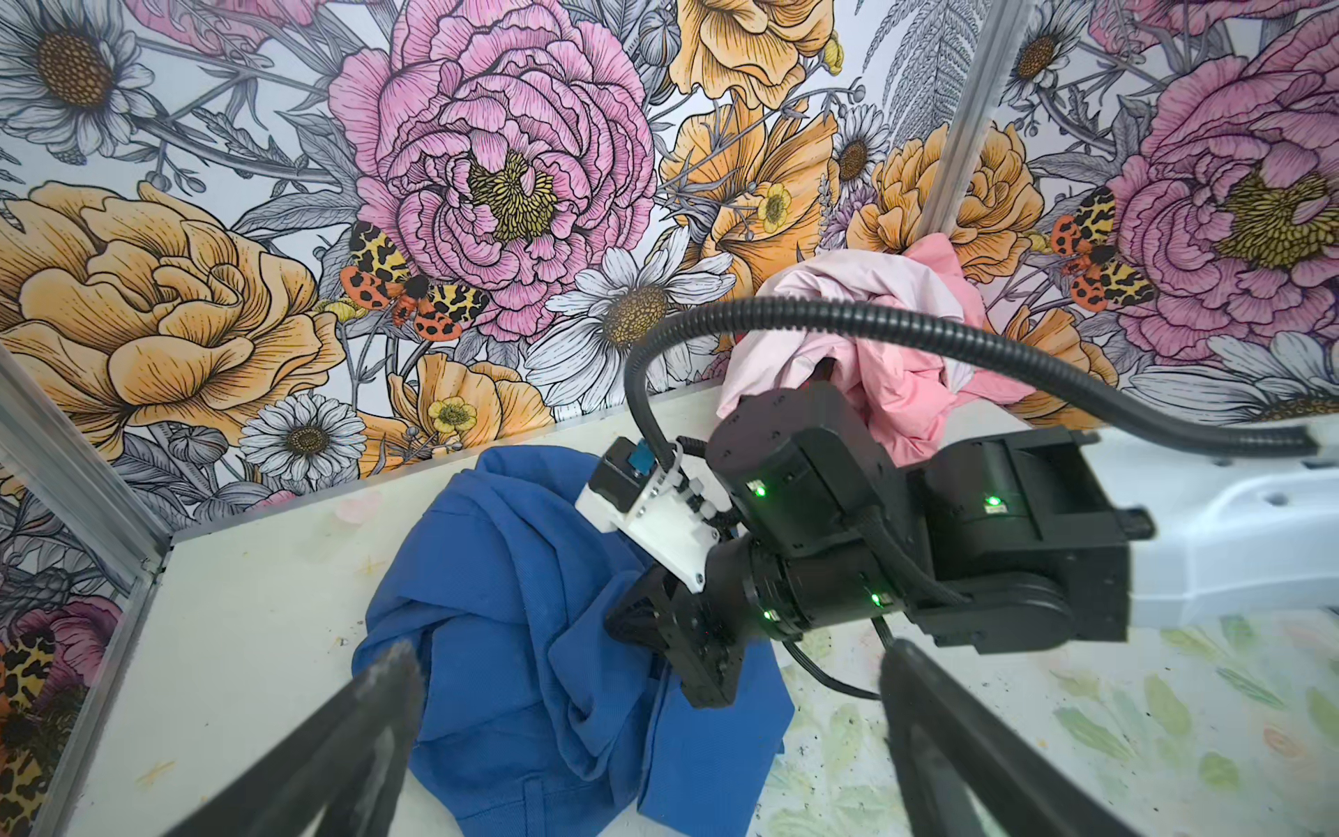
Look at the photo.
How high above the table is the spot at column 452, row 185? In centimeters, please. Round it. 31
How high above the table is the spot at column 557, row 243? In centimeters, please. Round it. 24
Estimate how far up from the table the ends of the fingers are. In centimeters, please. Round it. 35
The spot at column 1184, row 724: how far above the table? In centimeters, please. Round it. 0
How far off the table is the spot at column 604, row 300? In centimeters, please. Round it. 16
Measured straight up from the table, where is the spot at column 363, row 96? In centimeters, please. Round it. 39
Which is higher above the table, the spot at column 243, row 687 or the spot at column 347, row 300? spot at column 347, row 300
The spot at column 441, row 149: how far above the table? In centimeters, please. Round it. 35
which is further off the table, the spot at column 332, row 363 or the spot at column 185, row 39 spot at column 185, row 39
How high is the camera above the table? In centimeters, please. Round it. 44
